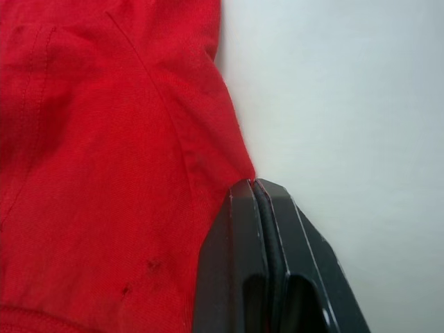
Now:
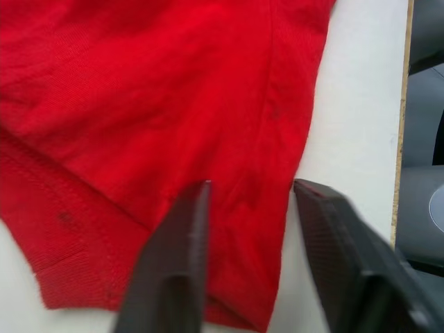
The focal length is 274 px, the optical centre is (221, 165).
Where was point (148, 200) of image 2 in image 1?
out of view
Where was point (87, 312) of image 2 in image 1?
out of view
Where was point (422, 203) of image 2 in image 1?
out of view
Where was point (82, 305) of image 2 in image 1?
out of view
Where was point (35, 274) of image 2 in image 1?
out of view
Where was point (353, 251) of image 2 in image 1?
on the gripper
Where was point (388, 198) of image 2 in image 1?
out of view
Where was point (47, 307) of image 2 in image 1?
out of view
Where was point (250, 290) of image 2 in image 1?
out of view
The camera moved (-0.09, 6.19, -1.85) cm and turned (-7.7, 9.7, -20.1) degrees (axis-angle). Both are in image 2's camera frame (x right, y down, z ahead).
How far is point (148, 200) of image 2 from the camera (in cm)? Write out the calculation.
Same point in image 1: out of view, so can't triangulate
Estimated depth ≈ 9.0 cm
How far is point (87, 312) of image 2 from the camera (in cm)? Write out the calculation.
Same point in image 1: out of view, so can't triangulate
Estimated depth ≈ 8.5 cm
